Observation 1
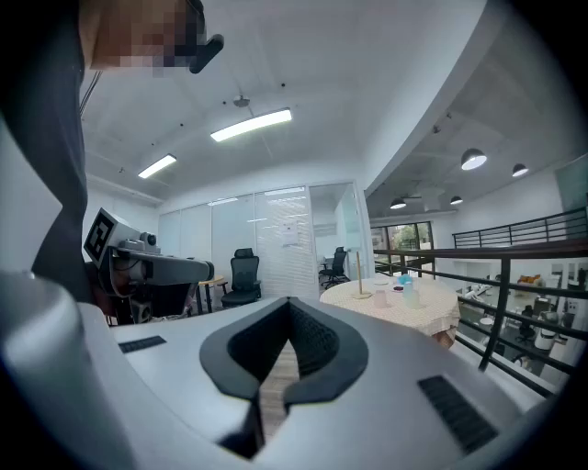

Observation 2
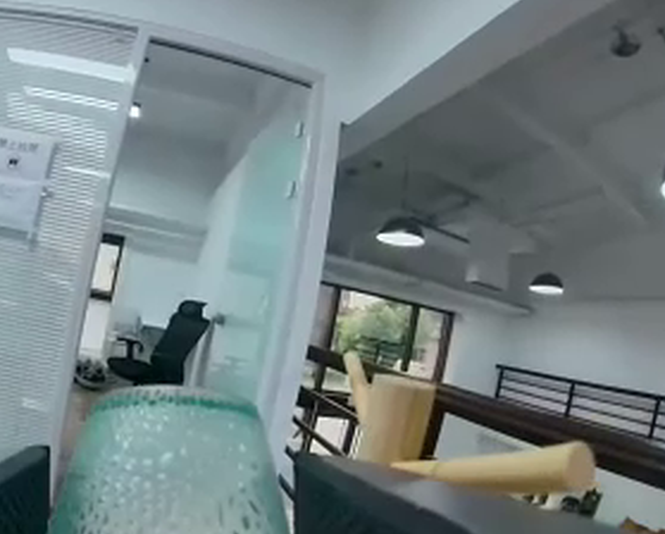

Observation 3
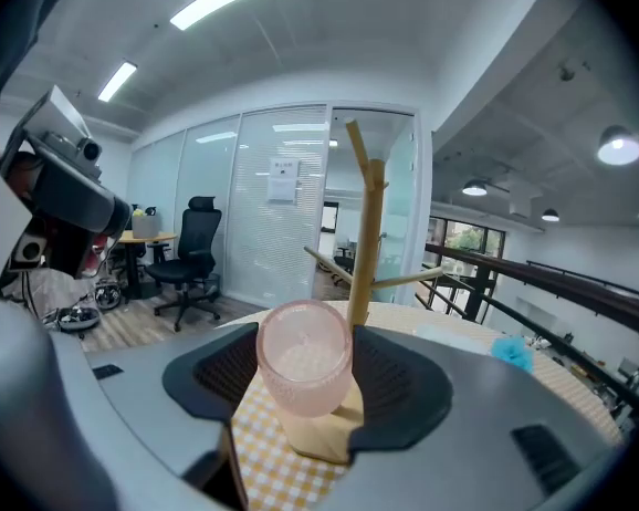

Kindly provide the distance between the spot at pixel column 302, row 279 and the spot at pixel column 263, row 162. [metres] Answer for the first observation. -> Going straight from the spot at pixel column 302, row 279 to the spot at pixel column 263, row 162 covers 2.57 m.
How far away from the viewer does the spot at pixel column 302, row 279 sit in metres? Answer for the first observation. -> The estimated depth of the spot at pixel column 302, row 279 from the camera is 2.48 m.
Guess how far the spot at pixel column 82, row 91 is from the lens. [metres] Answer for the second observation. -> Along the camera's viewing axis, the spot at pixel column 82, row 91 is 1.27 m out.
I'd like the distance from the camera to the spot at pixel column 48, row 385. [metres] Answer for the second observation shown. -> The depth at the spot at pixel column 48, row 385 is 1.15 m.
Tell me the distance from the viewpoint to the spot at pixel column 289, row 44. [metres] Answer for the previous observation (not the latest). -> The spot at pixel column 289, row 44 has a depth from the camera of 1.80 m.
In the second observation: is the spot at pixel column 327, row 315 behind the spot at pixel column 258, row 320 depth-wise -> yes
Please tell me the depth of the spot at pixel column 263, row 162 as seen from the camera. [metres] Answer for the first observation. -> From where the picture was taken, the spot at pixel column 263, row 162 is about 2.81 m away.
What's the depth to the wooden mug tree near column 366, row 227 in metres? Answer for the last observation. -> As far as I can tell, the wooden mug tree near column 366, row 227 is 0.15 m from the camera.
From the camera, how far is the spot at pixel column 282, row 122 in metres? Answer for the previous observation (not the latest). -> The distance from the camera to the spot at pixel column 282, row 122 comes out to 2.10 m.
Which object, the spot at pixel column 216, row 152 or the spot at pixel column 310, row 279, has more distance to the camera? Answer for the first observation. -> Of the spot at pixel column 216, row 152 and the spot at pixel column 310, row 279, the camera is farther from the spot at pixel column 216, row 152.
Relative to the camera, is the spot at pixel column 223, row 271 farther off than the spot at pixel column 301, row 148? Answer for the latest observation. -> yes
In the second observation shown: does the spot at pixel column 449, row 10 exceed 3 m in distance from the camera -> no
